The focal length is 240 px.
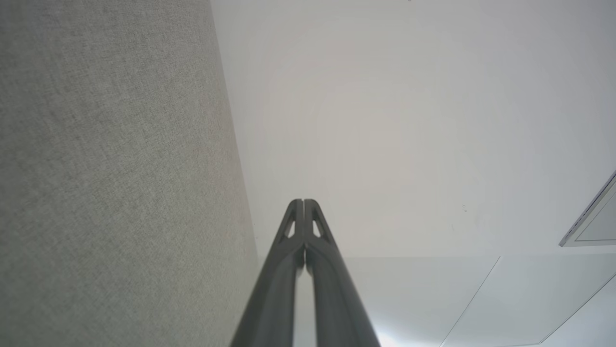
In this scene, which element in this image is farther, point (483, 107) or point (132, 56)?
point (483, 107)

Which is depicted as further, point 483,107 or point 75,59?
point 483,107

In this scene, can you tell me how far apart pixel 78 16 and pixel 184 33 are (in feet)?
0.426

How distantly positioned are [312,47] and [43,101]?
38.8cm

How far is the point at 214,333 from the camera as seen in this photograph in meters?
0.314

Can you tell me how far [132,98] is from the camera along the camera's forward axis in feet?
0.582

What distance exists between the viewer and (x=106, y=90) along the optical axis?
155 millimetres

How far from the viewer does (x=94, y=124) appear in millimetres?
147

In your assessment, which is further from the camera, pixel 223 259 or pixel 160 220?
pixel 223 259

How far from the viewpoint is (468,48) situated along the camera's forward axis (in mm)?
412

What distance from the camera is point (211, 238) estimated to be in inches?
12.15

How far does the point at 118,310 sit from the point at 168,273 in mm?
55

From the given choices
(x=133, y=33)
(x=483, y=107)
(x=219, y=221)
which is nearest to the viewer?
(x=133, y=33)

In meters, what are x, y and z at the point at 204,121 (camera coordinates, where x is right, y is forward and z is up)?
(-0.128, 0.295, 0.057)

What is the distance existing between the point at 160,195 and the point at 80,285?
0.281ft

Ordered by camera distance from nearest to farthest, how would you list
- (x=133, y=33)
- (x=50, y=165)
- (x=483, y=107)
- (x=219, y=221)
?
1. (x=50, y=165)
2. (x=133, y=33)
3. (x=219, y=221)
4. (x=483, y=107)

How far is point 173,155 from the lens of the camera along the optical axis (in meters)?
0.229

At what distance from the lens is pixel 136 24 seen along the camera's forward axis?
179 millimetres

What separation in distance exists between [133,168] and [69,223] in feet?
0.186

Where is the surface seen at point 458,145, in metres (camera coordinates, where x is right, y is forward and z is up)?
(0.322, 0.493, 0.046)

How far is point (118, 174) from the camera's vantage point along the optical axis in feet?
0.545

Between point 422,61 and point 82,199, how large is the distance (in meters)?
0.499

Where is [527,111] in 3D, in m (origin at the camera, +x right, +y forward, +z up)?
(0.443, 0.455, 0.112)
